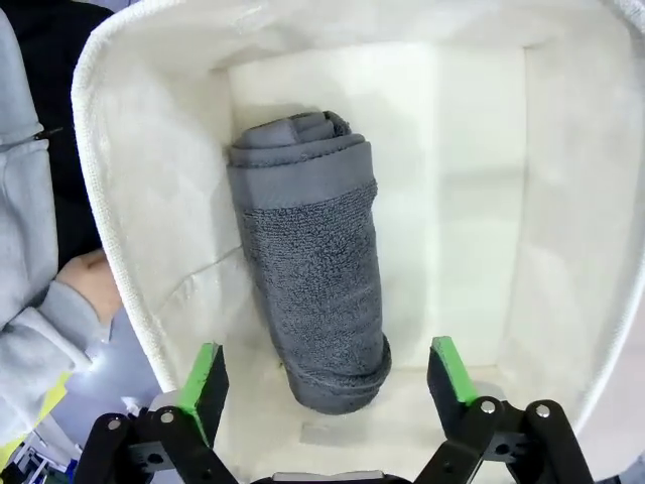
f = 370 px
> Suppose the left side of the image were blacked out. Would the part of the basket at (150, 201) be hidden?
yes
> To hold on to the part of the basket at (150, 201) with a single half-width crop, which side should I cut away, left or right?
right
